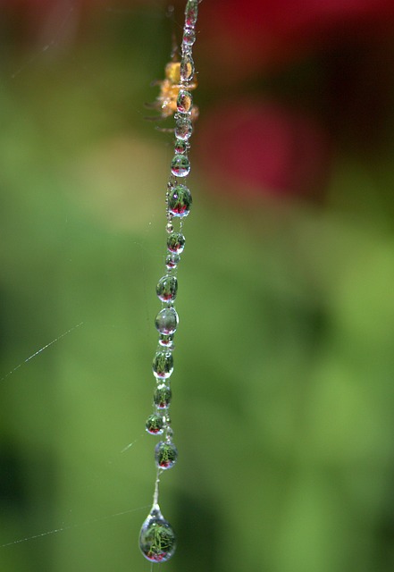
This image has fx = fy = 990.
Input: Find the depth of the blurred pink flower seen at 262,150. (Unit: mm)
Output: 207 millimetres
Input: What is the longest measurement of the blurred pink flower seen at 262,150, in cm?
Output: 2.8 centimetres
